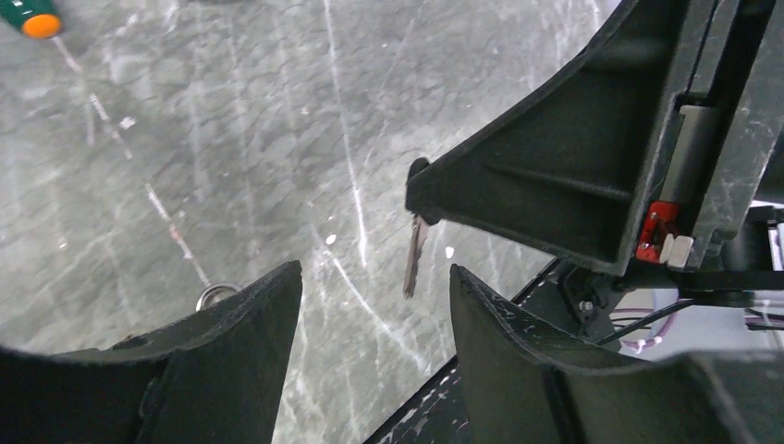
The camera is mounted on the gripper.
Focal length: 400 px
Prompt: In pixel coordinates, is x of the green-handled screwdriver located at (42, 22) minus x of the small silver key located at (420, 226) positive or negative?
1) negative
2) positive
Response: 1)

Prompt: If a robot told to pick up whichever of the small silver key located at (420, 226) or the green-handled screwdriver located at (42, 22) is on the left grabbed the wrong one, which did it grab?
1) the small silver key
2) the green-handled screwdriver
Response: 1)

